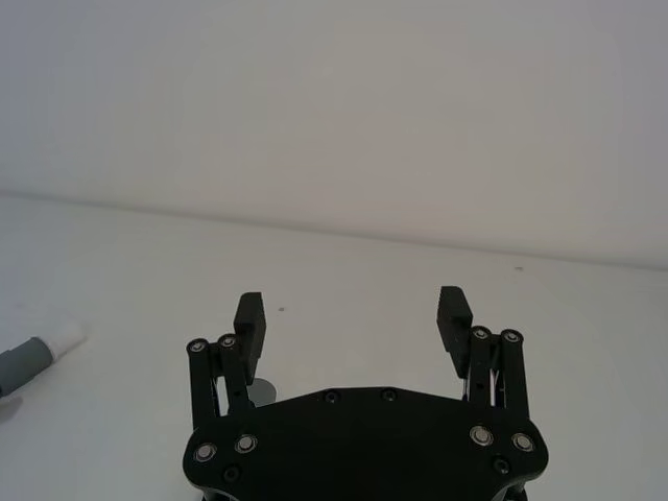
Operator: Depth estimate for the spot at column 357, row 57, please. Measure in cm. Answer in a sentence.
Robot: Looking through the camera, the spot at column 357, row 57 is about 39.6 cm away.
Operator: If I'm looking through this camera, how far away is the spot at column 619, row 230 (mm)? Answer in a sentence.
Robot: In this image, the depth of the spot at column 619, row 230 is roughly 439 mm.
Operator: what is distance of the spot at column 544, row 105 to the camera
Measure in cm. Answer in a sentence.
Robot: Measured from the camera, the spot at column 544, row 105 is 38.6 cm away.
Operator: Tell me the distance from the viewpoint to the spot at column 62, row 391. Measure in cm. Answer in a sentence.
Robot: The spot at column 62, row 391 has a depth from the camera of 29.7 cm.
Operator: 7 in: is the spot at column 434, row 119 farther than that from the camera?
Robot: Yes
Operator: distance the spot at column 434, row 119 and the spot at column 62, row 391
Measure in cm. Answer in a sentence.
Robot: distance from the spot at column 434, row 119 to the spot at column 62, row 391 is roughly 39.8 cm
